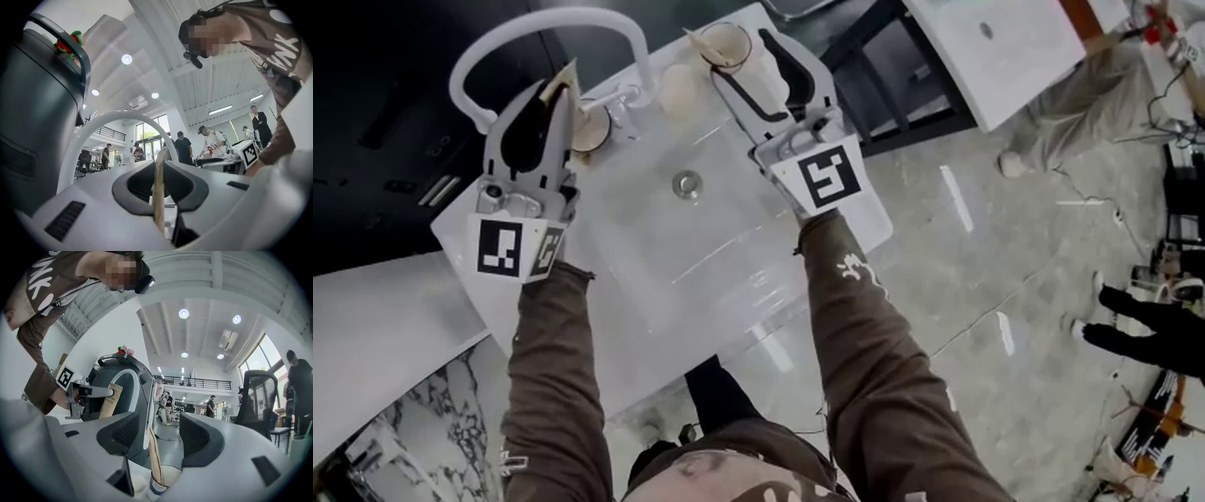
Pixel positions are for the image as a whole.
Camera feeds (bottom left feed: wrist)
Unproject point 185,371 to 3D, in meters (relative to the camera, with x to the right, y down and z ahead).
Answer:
(3.210, -0.507, 7.915)

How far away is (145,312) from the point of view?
4.339 meters

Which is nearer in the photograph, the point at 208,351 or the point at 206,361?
the point at 208,351

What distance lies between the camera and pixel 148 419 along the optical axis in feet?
2.148

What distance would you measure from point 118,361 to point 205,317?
5664mm

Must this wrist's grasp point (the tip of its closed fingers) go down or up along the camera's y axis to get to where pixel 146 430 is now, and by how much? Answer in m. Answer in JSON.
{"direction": "down", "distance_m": 0.452}

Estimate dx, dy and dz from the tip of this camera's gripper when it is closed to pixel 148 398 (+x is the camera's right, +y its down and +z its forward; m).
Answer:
(-0.067, 0.165, 0.579)

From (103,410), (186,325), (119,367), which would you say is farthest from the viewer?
(186,325)

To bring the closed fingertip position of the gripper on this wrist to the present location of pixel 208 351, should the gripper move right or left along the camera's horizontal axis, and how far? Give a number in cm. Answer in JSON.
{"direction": "right", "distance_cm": 468.6}

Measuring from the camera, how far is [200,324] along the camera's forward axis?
13.137ft

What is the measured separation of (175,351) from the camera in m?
7.238

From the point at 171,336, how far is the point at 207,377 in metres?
4.803

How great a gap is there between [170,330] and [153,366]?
4623 millimetres

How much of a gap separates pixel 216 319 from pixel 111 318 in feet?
18.694

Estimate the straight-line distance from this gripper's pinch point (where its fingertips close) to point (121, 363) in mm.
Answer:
567

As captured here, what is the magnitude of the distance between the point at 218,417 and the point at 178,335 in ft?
30.054

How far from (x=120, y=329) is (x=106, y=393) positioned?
40.17 inches

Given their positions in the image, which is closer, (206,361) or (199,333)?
(199,333)

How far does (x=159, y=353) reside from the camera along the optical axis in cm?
797.7

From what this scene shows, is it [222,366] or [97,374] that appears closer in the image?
[97,374]

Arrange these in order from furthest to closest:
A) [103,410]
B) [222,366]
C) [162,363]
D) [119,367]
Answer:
[162,363] → [222,366] → [119,367] → [103,410]

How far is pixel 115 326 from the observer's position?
752 mm

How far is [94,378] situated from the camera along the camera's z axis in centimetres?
56.8

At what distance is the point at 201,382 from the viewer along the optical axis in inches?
235.62

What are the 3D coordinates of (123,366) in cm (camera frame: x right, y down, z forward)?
(-25.9, -7.0, 54.7)

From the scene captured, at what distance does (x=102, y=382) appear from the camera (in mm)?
506

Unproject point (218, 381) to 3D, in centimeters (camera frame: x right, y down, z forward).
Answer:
(543.2, 50.1, 536.2)
